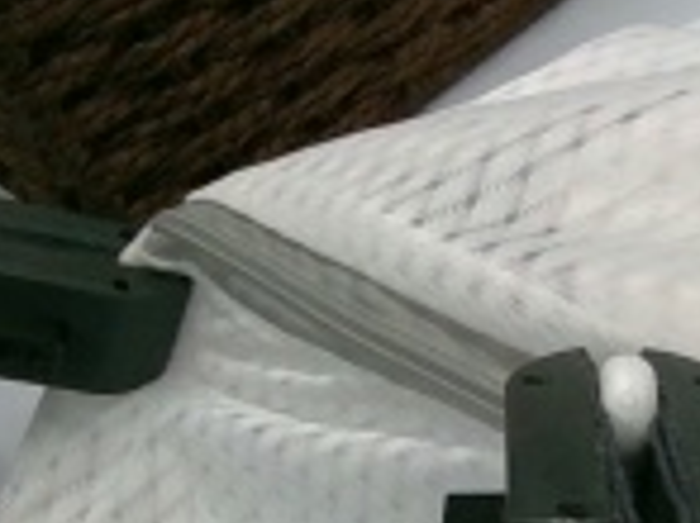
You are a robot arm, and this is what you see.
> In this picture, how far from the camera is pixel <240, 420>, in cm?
17 centimeters
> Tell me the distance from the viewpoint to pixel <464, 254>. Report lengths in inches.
6 inches
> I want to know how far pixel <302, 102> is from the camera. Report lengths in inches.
10 inches
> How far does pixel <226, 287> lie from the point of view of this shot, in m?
0.17 meters
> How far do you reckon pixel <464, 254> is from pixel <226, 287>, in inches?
2 inches
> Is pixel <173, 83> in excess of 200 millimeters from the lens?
Yep
